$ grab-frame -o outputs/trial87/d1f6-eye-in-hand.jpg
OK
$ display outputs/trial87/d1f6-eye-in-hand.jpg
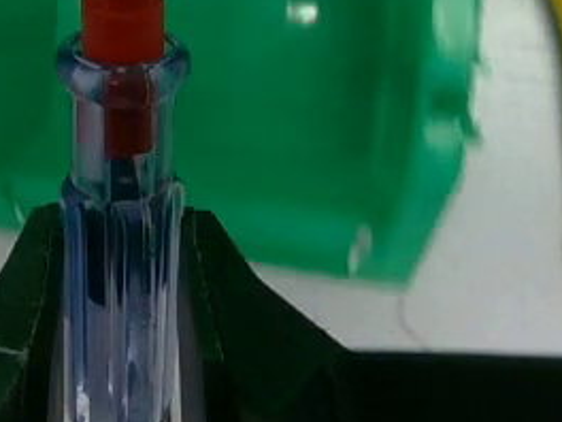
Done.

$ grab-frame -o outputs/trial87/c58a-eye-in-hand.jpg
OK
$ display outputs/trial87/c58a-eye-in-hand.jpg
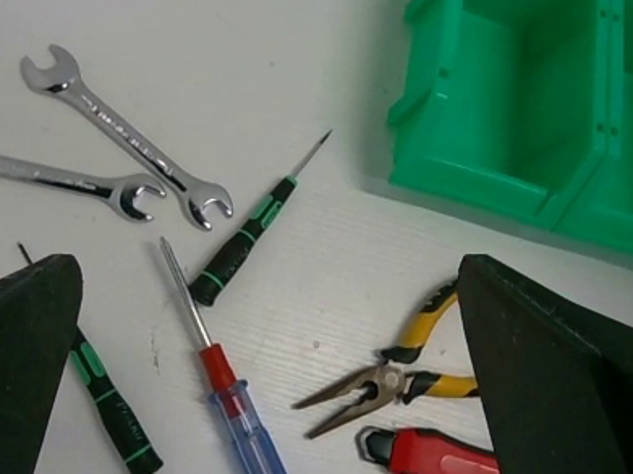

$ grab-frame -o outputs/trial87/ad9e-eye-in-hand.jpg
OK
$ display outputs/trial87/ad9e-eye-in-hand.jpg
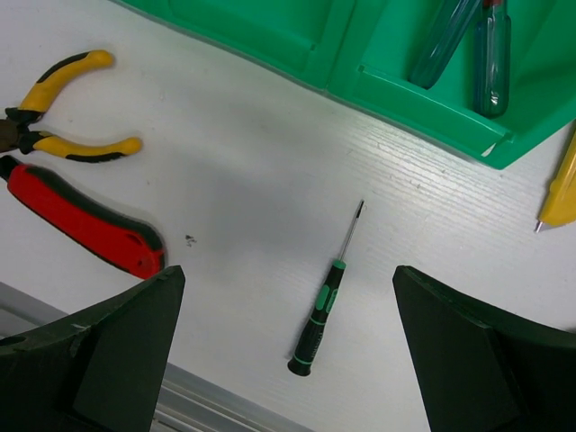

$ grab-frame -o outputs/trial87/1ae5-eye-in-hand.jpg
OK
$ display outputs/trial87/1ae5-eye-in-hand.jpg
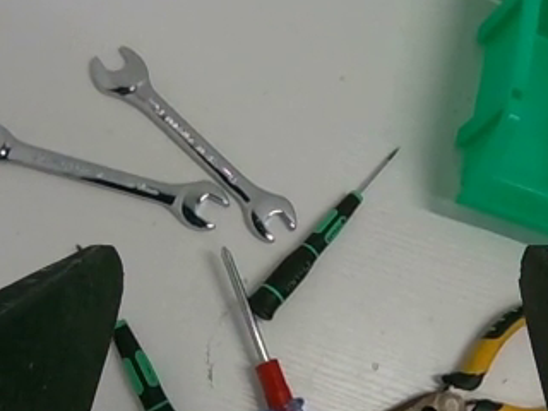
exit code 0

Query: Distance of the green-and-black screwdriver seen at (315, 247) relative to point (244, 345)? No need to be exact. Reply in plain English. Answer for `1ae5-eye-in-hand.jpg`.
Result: Straight line: 7 cm.
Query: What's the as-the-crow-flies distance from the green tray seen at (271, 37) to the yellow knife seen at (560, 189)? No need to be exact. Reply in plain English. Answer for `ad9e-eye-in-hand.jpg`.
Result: I'd say 21 cm.
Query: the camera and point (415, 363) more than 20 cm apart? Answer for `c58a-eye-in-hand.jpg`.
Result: Yes.
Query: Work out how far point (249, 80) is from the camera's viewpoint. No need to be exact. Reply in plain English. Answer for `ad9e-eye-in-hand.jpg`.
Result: Roughly 25 cm from the viewpoint.
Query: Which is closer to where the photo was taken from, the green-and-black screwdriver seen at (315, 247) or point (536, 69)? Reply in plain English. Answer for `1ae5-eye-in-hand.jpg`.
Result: The green-and-black screwdriver seen at (315, 247) is nearer the lens.
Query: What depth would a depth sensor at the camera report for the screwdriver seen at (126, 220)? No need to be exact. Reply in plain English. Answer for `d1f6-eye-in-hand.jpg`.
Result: I'd estimate 12 cm.
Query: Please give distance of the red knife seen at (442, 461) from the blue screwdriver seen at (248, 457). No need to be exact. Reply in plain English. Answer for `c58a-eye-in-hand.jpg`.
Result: Somewhere around 11 cm.
